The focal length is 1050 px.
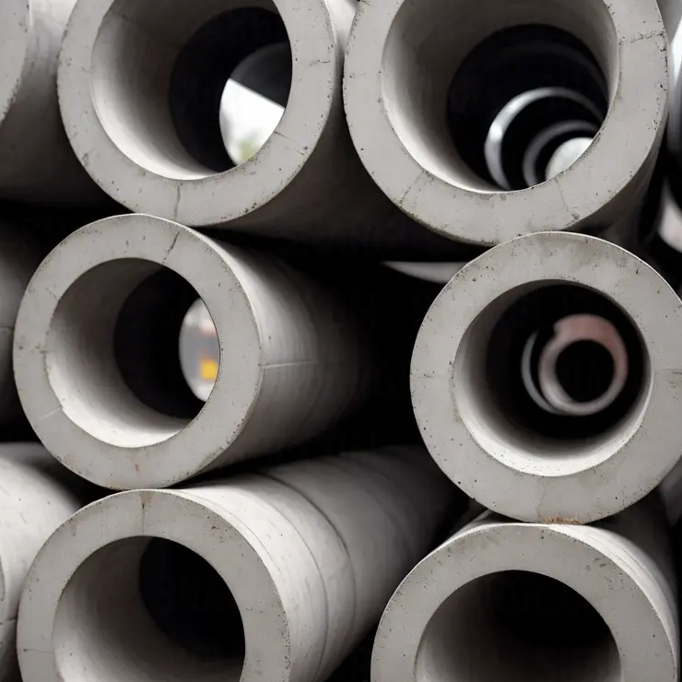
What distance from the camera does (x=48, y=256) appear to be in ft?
11.8

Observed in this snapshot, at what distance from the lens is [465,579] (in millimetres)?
3169

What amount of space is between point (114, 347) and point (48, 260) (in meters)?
0.77

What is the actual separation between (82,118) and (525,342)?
3.45 metres

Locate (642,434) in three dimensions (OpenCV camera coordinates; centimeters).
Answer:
(89, 27, 312)

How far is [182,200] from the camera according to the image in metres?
3.61

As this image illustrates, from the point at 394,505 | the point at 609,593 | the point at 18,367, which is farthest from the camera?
the point at 394,505

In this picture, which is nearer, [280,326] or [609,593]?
[609,593]

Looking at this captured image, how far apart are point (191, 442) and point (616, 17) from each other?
1903 millimetres

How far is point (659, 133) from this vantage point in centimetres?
329

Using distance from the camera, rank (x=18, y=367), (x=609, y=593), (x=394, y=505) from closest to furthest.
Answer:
(x=609, y=593) → (x=18, y=367) → (x=394, y=505)

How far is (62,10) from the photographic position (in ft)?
12.8

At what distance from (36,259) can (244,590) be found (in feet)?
6.06

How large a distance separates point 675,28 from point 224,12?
8.01 ft

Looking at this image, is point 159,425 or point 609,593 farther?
point 159,425

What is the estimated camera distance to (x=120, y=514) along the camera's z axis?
3.40m

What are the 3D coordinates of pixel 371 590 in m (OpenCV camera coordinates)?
(0.12, 0.98, 4.11)

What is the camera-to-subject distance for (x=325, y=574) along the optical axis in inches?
145

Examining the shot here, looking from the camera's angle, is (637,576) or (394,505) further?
(394,505)

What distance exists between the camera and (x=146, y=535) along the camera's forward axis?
3.43 meters

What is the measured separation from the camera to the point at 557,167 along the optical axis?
842 cm

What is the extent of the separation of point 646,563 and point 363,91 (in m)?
1.77

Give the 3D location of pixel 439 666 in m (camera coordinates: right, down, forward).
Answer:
(0.31, 1.05, 3.38)
